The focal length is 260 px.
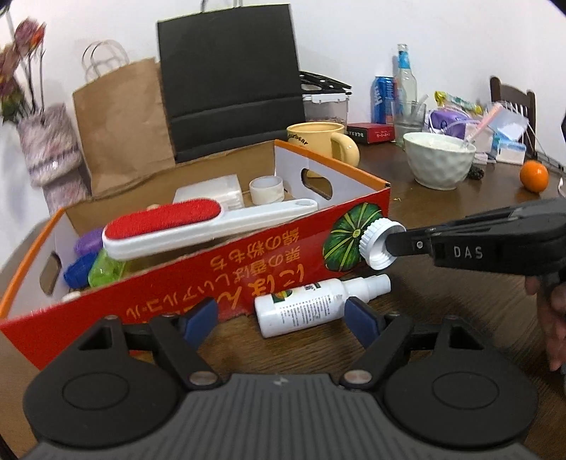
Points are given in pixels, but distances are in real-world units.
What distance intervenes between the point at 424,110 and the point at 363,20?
287mm

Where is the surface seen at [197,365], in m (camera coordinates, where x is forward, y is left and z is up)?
(0.065, 0.023, -0.036)

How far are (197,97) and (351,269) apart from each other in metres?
0.391

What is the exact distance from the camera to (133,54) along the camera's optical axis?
391 mm

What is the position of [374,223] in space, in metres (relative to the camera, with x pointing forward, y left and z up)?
(0.195, -0.071, 0.009)

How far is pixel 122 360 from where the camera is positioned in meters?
0.059

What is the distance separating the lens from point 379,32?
50.9 cm

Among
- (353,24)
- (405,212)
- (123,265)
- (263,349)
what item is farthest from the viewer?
(353,24)

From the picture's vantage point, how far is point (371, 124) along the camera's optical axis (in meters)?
0.593

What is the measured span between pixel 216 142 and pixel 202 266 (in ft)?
1.194

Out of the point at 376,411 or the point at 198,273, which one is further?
the point at 198,273

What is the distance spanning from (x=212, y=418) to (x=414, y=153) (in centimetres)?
38.0

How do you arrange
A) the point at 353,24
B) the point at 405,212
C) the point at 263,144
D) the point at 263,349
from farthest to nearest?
the point at 353,24 → the point at 263,144 → the point at 405,212 → the point at 263,349

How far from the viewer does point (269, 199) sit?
1.093ft

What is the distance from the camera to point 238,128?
45.1 centimetres

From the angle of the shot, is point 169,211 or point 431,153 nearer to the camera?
point 169,211

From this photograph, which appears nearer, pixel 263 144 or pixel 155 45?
pixel 263 144

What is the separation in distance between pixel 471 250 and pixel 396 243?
78mm

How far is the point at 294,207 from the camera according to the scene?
284mm

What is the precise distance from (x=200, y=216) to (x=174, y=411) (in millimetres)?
212

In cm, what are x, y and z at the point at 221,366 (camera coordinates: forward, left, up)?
(15.4, 3.9, -8.5)

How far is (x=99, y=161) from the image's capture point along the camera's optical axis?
1.424 feet

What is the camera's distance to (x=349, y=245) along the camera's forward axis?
0.197 m
